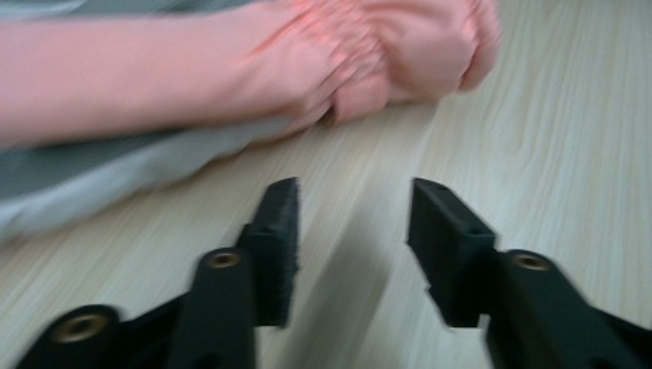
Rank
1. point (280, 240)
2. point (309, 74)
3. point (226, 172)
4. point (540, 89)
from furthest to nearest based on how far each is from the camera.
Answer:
point (540, 89) > point (226, 172) > point (309, 74) > point (280, 240)

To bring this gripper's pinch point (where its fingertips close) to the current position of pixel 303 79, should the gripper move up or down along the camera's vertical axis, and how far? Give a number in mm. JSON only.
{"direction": "up", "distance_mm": 41}

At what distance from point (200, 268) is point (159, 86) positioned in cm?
5.7

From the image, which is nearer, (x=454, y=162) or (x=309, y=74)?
(x=309, y=74)

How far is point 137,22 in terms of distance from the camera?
9.7 centimetres

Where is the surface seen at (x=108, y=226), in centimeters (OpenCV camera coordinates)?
(-7.8, 1.5, 11.9)

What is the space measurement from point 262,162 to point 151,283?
0.06 m

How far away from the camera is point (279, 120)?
0.389 feet

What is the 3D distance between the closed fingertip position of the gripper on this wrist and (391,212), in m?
0.02

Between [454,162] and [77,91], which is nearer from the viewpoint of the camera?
[77,91]

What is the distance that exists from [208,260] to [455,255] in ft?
0.17

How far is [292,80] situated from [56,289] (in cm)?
10.3

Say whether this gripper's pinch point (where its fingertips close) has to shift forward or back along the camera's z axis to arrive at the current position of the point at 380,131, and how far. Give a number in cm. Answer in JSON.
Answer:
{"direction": "forward", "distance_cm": 3.4}

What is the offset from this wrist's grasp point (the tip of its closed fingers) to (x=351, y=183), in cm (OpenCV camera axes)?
(0.1, -0.8, 2.2)

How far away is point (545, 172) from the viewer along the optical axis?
0.483 feet

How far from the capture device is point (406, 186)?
137 mm

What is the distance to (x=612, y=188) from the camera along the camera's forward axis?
148 millimetres

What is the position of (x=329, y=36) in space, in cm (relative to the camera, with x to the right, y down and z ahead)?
(0.1, -5.0, 11.2)

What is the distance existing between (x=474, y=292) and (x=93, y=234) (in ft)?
0.41

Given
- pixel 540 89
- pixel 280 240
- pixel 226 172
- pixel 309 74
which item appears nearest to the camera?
pixel 280 240

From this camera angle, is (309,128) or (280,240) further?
(309,128)

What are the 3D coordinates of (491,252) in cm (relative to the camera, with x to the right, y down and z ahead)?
(3.6, 1.5, 7.2)

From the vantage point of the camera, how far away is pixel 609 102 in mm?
170

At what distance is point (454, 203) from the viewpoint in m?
0.08

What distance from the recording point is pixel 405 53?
119mm

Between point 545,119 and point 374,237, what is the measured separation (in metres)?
0.11

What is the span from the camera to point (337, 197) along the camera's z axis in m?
0.13
